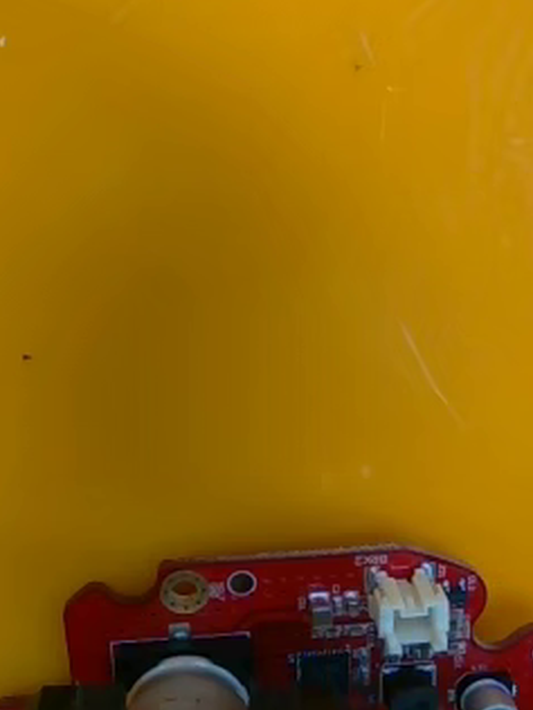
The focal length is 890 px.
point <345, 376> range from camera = 10 cm
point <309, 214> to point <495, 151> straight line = 2 cm
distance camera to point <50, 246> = 9 cm
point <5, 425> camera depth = 9 cm
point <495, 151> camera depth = 9 cm
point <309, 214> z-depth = 9 cm
